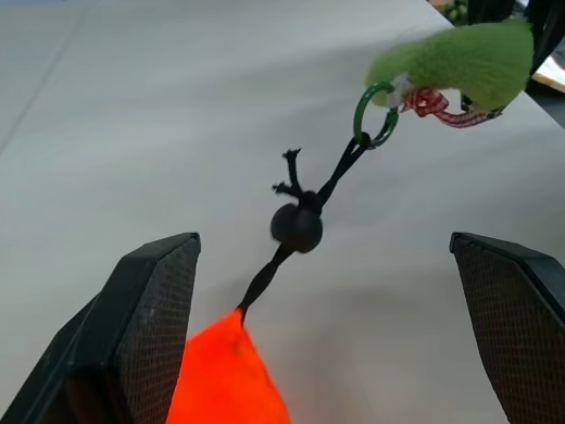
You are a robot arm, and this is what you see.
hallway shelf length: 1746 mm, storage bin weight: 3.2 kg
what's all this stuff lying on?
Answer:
a plain, pale surface
Quick one: depth of the spot at (x=539, y=58) (centimeters)? Answer in JSON.
Answer:
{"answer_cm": 15.1}
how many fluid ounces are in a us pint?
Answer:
there are 16 us fluid ounces in a us pint.
Which object has the greater depth, the round toggle near (x=297, y=228) or the spot at (x=517, y=396)? Answer in JSON.
Answer:
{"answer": "round toggle near (x=297, y=228)"}
Of the spot at (x=268, y=408) and the spot at (x=42, y=64), which one is farther from the camera? Answer in JSON.
Answer:
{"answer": "spot at (x=42, y=64)"}
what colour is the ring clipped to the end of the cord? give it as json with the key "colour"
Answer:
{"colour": "green"}
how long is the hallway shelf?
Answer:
the hallway shelf is 1746 mm long.
Which is the more faraway one, the spot at (x=178, y=252) or the spot at (x=67, y=34)? Answer in JSON.
Answer:
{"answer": "spot at (x=67, y=34)"}
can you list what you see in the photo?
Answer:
there's a knotted cord with a round bead on it, a bright piece of cloth, a clip ring, a fuzzy thing, a checked ribbon and parts of a gripper.
